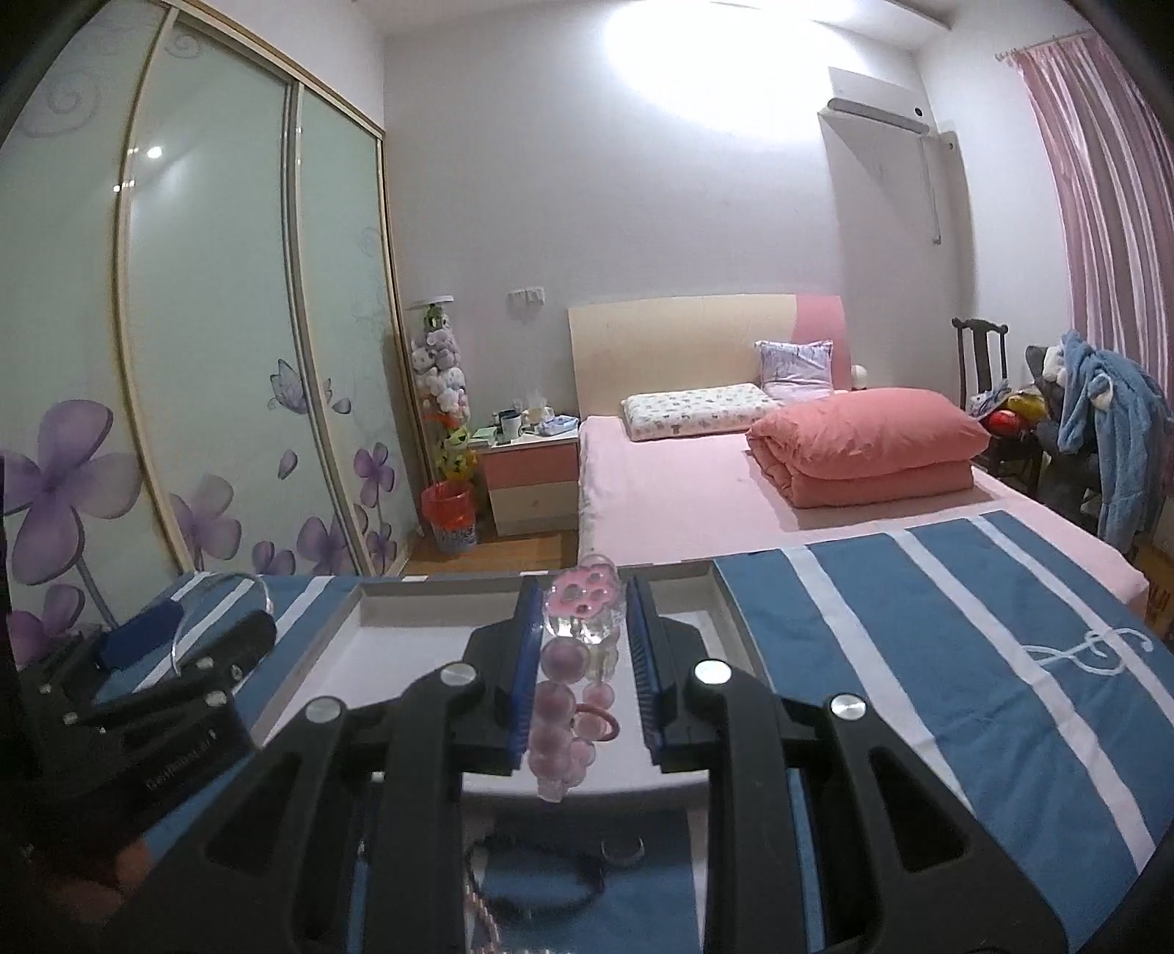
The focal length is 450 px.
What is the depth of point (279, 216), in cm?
112.5
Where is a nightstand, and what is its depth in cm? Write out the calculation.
Position in the image: (532, 475)
Endpoints: (527, 433), (537, 532)
Size in the image = sqrt((537 - 527)^2 + (532 - 433)^2) = 100 px
Real size ≈ 47.3 cm
Distance from the camera = focal length * real size / size in the image = 450 * 47.3 / 100 = 212.8 cm
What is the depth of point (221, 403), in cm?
95.1
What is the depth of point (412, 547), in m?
2.127
